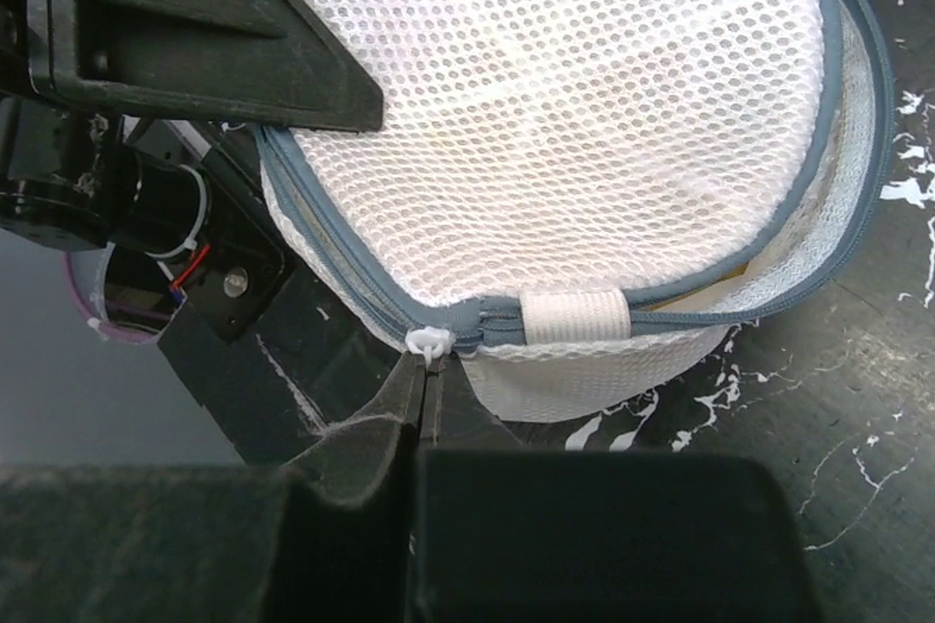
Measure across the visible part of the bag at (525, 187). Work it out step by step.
True size ≈ 16.4 cm
Edges: (263, 187), (879, 187)
Size in the image = 879 − 263 = 616 px
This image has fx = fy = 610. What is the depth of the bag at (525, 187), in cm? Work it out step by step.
Distance from the camera = focal length × true size / size in the image = 610 × 16.4 / 616 = 16.2 cm
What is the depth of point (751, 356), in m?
0.257
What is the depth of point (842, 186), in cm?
15.3
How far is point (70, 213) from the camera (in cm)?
30.6
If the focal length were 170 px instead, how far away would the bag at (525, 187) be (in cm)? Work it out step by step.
Distance from the camera = focal length × true size / size in the image = 170 × 16.4 / 616 = 4.5 cm
